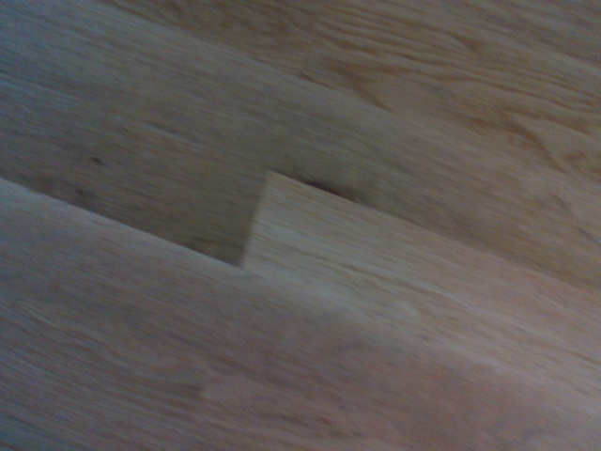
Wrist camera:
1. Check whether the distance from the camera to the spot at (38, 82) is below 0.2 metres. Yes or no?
No.
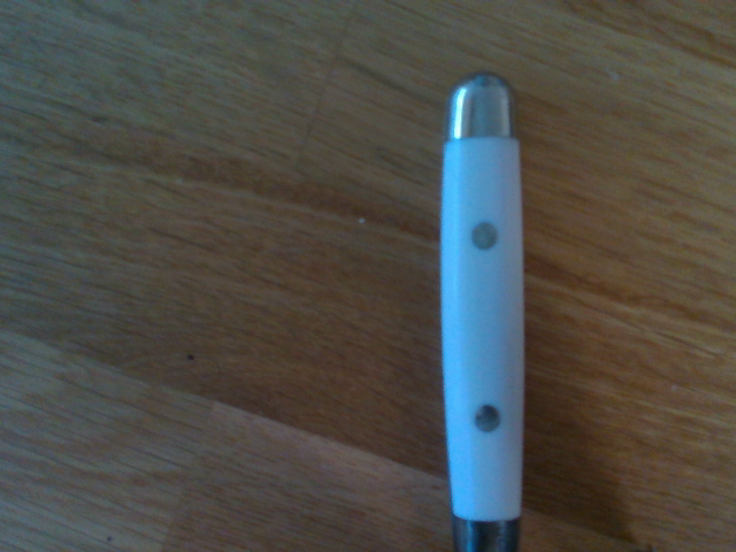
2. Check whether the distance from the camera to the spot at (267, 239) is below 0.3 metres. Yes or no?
Yes.
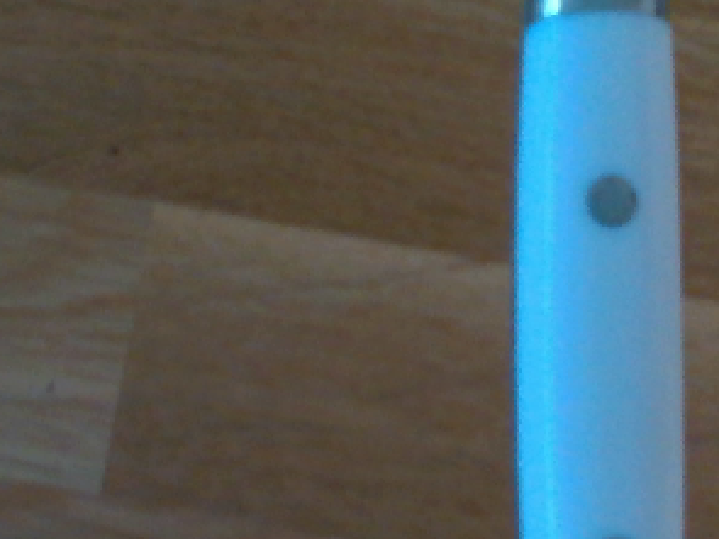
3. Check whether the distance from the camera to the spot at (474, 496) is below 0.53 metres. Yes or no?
Yes.
